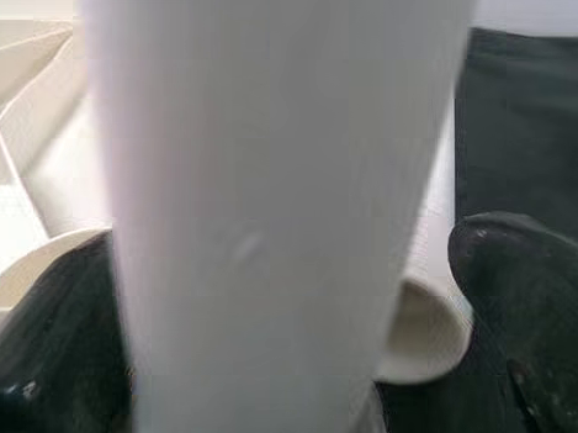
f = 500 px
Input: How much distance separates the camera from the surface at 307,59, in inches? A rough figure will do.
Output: Approx. 2 in
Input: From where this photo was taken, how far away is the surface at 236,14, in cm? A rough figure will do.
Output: Approx. 5 cm
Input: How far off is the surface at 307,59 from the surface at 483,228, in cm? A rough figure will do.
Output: Approx. 5 cm
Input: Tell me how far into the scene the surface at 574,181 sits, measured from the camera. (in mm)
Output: Approx. 268 mm
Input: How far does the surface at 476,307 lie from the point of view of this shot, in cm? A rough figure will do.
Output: Approx. 9 cm
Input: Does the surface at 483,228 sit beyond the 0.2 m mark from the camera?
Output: No
